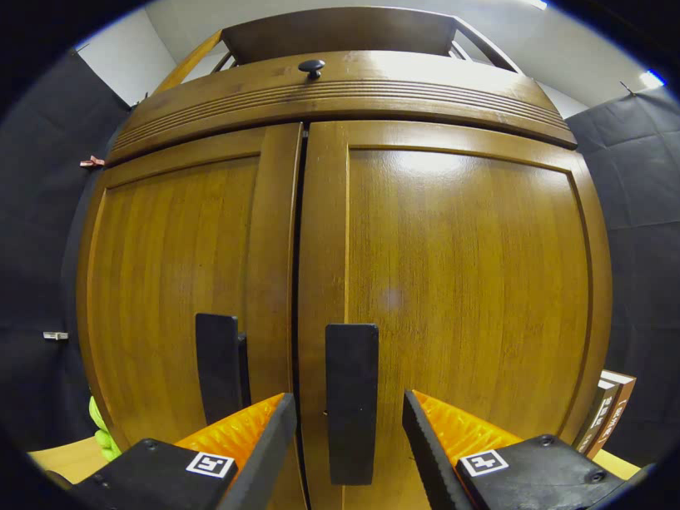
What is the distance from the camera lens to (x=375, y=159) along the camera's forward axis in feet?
0.616

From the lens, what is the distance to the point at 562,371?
0.141 meters

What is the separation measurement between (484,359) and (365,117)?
23.9 cm

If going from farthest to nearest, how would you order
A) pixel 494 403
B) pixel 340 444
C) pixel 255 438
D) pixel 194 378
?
pixel 194 378 → pixel 494 403 → pixel 340 444 → pixel 255 438

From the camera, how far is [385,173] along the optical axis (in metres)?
0.185

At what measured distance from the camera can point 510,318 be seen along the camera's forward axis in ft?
0.515

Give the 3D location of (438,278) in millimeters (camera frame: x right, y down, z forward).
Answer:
(65, 17, 168)

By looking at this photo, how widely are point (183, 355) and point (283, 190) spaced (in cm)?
16.9

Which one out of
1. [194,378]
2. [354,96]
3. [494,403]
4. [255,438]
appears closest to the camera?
[255,438]

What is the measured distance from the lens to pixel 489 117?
0.191m

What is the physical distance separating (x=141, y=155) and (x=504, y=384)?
42.7 centimetres

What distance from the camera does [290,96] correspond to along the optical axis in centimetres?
21.4

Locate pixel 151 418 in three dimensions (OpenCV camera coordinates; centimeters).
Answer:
(-18.8, 17.4, 16.3)

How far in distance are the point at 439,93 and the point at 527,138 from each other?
0.099m

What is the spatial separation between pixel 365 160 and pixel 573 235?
0.614ft

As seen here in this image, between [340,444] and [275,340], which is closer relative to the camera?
[340,444]

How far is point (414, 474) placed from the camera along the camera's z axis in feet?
0.454

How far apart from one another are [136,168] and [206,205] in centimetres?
12.7

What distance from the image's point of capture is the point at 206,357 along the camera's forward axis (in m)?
0.143

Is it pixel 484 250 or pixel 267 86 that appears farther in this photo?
pixel 267 86

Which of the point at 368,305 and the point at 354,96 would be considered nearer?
the point at 368,305

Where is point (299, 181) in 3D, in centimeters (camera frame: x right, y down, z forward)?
(-3.1, -6.4, 19.7)

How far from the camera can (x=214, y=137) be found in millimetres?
209
